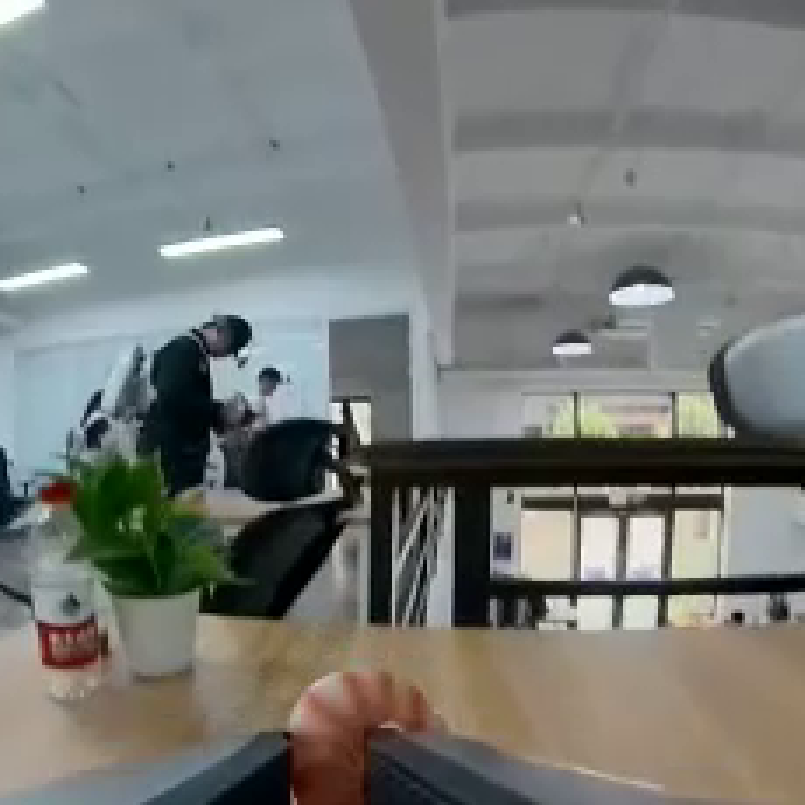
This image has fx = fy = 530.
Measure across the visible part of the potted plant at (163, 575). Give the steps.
True size: about 22.2 cm
Opposite edges: (105, 460), (195, 638)
Size in pixels = sqrt((195 - 105)^2 + (638 - 460)^2) = 199 px
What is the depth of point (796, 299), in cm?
592.0
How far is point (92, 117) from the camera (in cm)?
353.6
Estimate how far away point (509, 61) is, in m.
3.089
